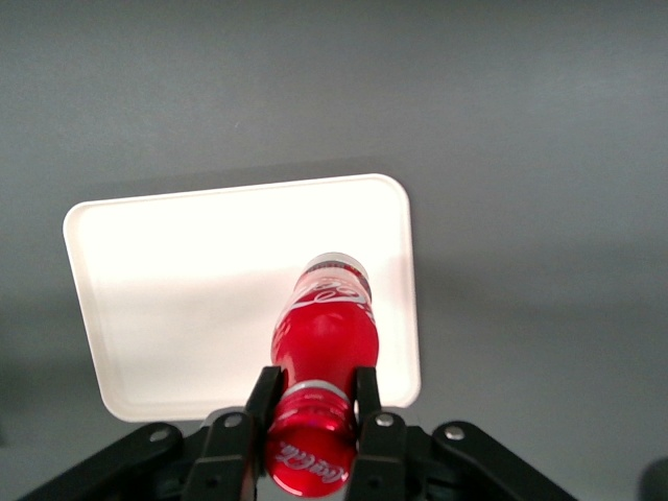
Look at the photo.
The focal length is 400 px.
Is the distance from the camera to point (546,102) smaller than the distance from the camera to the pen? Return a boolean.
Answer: No pen in view, so I can't say.
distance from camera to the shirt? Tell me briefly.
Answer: No shirt in view, so I can't say.
